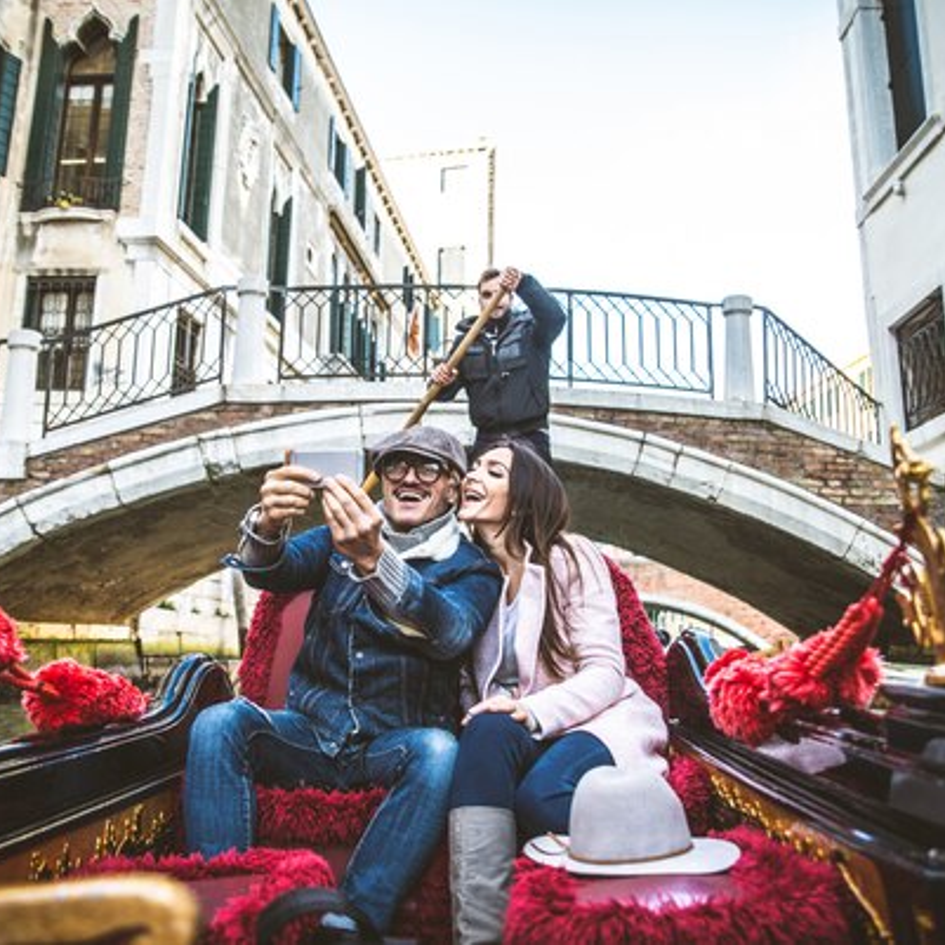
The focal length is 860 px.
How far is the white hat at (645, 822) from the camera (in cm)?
112.2
